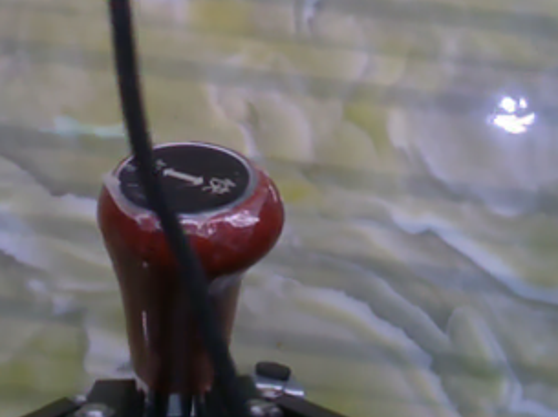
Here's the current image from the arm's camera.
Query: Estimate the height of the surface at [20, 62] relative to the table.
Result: 0 millimeters.
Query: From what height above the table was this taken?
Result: 384 millimeters.
